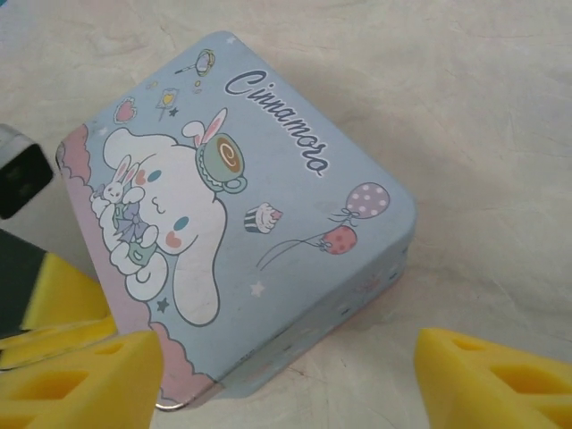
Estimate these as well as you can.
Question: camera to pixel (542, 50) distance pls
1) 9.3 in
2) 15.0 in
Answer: 1)

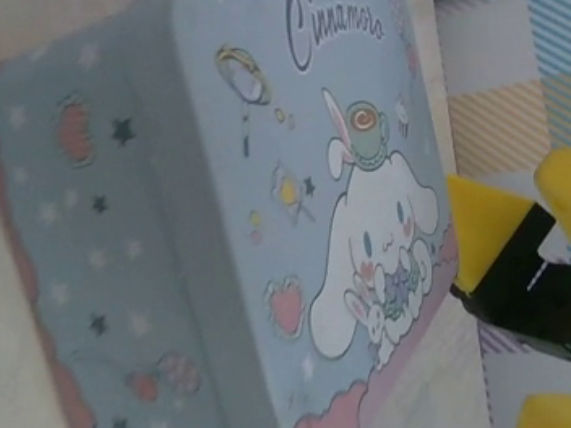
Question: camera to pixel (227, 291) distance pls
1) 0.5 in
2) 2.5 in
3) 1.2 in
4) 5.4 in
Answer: 4)

